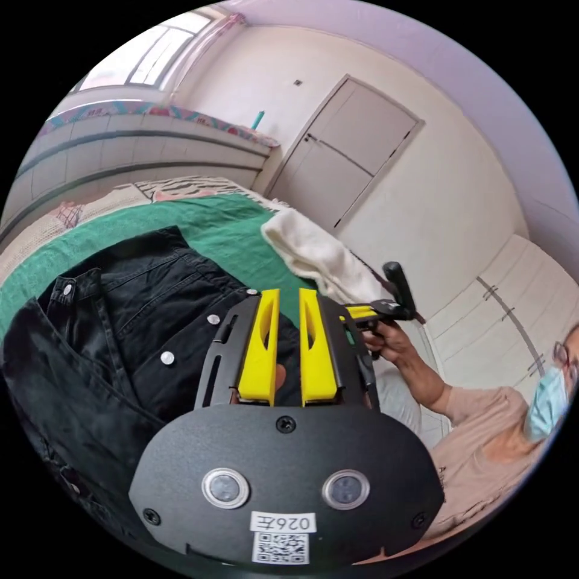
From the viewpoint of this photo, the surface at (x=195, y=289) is 11 inches away.
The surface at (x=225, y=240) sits 18 inches from the camera.
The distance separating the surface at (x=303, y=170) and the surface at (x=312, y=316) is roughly 95 inches.
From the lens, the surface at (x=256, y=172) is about 77 inches away.
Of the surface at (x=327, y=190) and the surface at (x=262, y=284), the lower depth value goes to the surface at (x=262, y=284).
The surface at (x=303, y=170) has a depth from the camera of 74 inches.
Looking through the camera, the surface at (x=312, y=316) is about 4 inches away.
